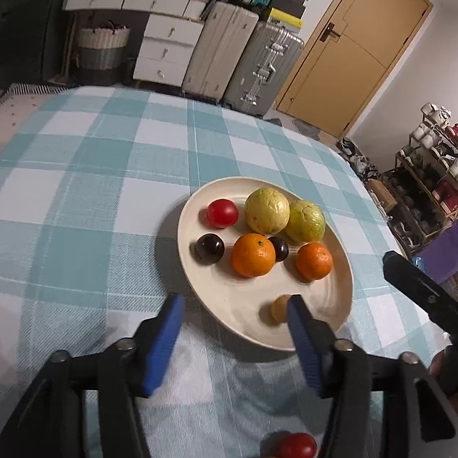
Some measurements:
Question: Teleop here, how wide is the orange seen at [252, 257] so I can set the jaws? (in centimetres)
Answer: 4.8 cm

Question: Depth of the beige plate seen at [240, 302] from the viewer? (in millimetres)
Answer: 250 mm

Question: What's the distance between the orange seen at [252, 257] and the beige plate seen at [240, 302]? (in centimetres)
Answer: 5.1 cm

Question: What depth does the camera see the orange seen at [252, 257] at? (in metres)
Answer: 0.249 m

